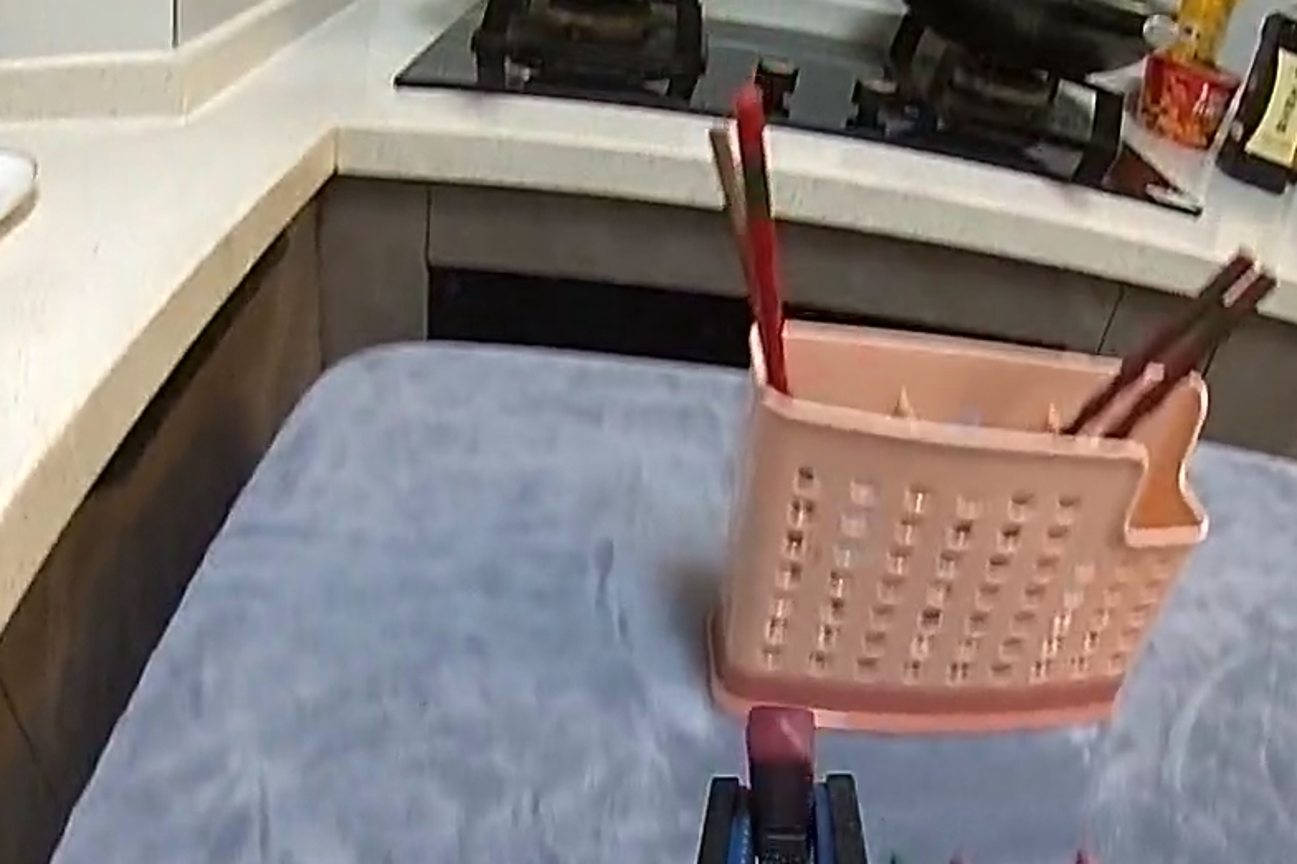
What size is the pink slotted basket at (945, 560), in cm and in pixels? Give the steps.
Physical size ~ 16.0 cm
Opposite edges: (939, 732), (988, 345)
Size in the image = sqrt((988 - 939)**2 + (732 - 345)**2) = 390 px
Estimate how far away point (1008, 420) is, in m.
0.396
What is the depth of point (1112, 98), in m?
0.953
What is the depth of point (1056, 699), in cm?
42.4
